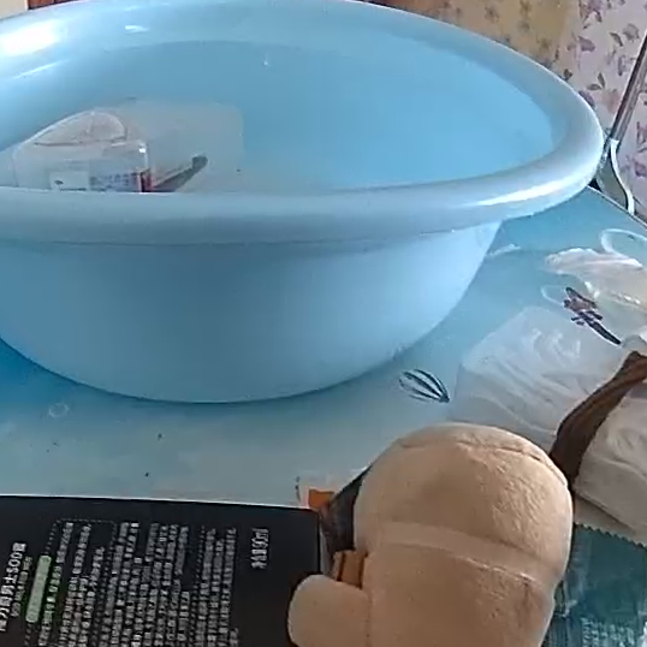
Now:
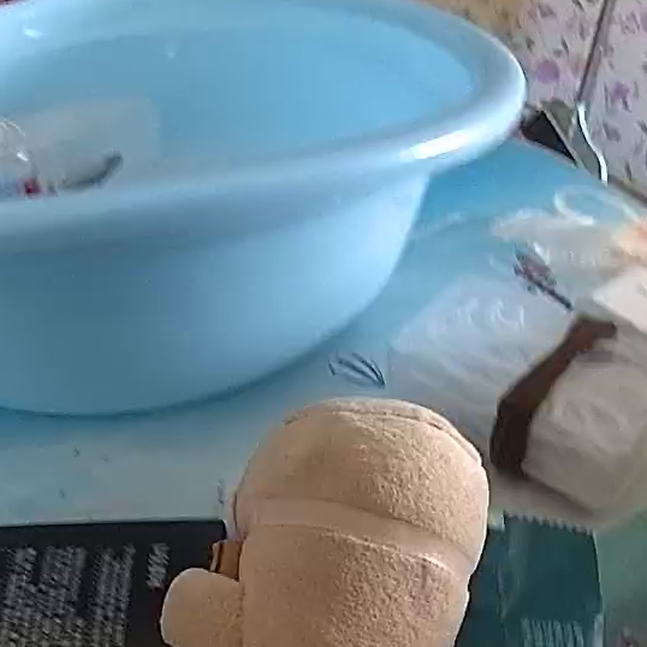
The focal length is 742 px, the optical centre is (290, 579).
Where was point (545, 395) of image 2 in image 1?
[601, 423]
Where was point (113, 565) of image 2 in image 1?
[216, 545]
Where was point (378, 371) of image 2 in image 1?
[442, 386]
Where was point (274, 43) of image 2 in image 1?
[356, 65]
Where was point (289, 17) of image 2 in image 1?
[372, 41]
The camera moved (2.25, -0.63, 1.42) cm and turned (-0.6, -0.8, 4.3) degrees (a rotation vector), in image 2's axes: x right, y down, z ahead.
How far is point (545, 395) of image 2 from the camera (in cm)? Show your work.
Same point in image 1: (601, 423)
Lens distortion: too large to triangulate
Estimated depth ≈ 18.3 cm
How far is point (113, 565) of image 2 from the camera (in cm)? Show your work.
Same point in image 1: (216, 545)
Lens distortion: small
With the camera's turn undone = (216, 545) rotated by (0.6, 0.8, -4.3) degrees = (224, 543)
Shift in x = 224 − 113 = 111 px
Pixels from centre = 224 − 290 = -66 px
Depth = (focal length × move right − pixels from centre × move ahead) ÷ shift = (742 × 2.25 − (-66) × 1.42) ÷ 111 = (1669.5 − (-93.72)) ÷ 111 = 1763.22 ÷ 111 = 15.9 cm
